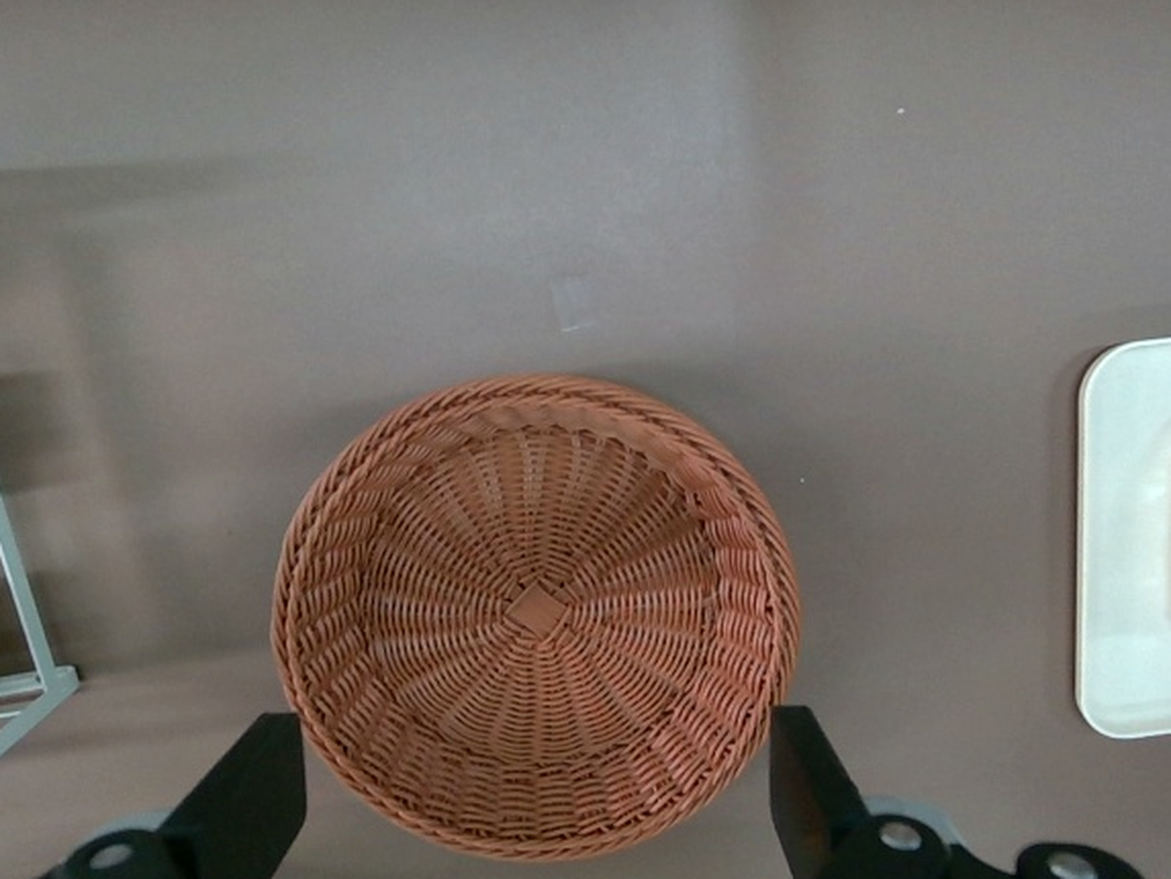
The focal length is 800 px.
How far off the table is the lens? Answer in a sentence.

It's 47.3 centimeters up.

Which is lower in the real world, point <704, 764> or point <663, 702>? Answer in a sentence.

Point <663, 702> is lower.

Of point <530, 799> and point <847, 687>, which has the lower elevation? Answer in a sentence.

It's point <847, 687>.

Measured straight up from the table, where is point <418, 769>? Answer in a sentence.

Its height is 3.5 centimeters.

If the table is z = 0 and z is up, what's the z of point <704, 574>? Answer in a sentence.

It's 1.7 centimeters up.

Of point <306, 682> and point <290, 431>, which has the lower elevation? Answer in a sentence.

It's point <290, 431>.

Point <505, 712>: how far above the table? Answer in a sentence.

It's 1.6 centimeters up.

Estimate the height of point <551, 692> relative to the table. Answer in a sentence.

It's 1.5 centimeters up.

